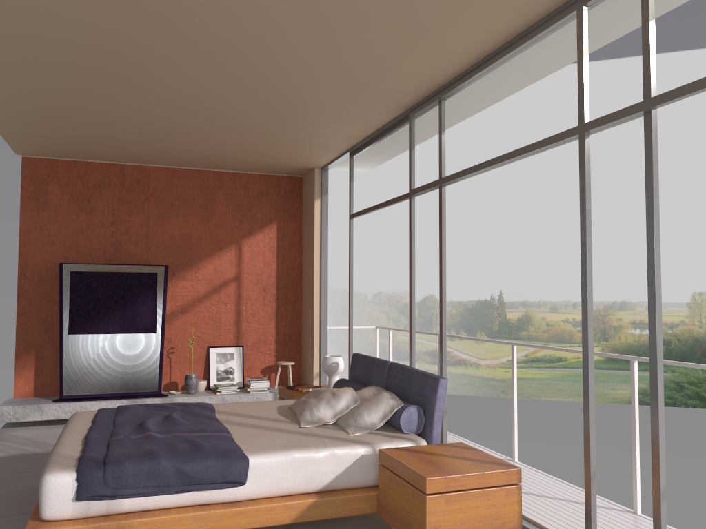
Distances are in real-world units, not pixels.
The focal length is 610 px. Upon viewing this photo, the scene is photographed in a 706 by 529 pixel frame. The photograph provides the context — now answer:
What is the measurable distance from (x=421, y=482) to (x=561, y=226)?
2144cm

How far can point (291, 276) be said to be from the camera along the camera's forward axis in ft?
27.5

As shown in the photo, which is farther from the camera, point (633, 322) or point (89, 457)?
point (633, 322)

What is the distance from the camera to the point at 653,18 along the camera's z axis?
3002 mm

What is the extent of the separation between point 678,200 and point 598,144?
3.43 metres

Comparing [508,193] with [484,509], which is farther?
[508,193]

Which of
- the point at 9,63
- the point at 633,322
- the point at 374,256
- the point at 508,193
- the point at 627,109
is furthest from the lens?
the point at 374,256

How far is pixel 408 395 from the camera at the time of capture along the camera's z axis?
14.3ft

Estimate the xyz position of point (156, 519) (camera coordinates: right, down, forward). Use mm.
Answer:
(-1037, 1345, 3220)

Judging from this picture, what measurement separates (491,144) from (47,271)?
64.3 feet

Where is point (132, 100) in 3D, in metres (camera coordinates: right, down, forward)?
(-1.90, -1.42, 5.27)

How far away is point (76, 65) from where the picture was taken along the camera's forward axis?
4.49 metres

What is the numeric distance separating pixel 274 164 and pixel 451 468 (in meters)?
5.38

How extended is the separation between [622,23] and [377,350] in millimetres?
5276

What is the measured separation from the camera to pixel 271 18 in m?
3.72

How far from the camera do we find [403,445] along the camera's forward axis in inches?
149

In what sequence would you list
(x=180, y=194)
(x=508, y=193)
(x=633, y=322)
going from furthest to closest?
1. (x=508, y=193)
2. (x=633, y=322)
3. (x=180, y=194)

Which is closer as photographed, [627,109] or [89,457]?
[627,109]

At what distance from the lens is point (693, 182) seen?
850 inches

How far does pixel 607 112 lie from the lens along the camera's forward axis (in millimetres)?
22675

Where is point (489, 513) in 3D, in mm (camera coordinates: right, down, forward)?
(702, 1285, 3153)

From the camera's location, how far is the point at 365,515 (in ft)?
13.5

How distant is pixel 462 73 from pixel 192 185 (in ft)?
14.8
